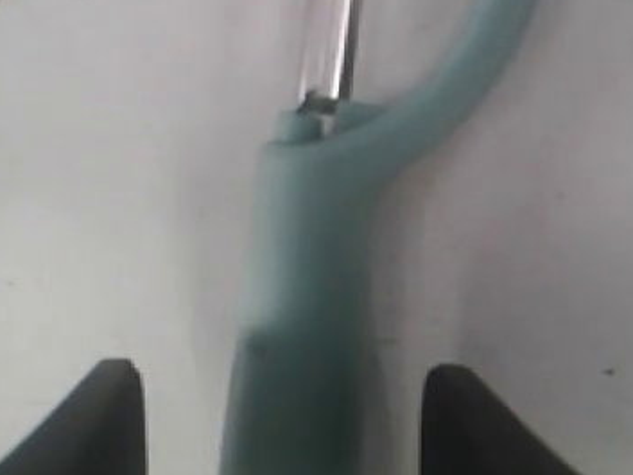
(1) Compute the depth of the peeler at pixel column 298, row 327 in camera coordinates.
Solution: 12.2 cm
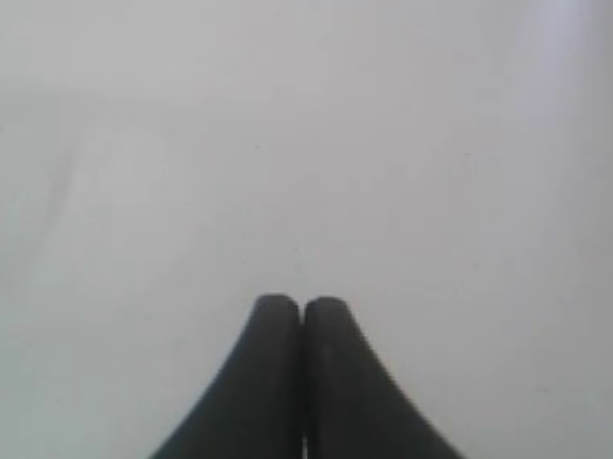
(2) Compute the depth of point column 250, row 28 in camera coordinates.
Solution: 56.0 cm
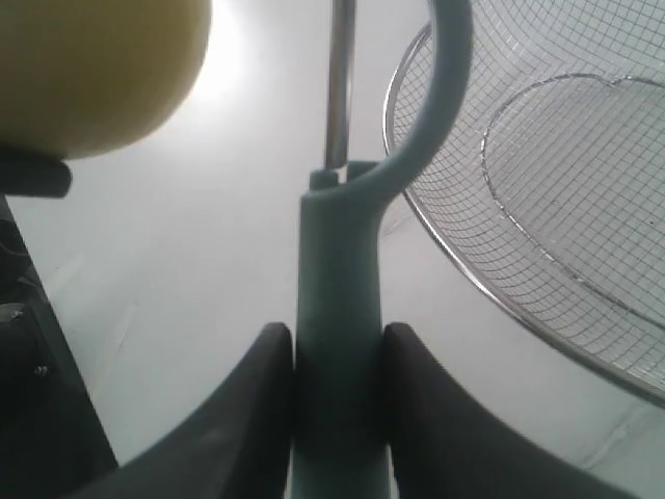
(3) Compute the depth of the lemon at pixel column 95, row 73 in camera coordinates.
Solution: 8.4 cm
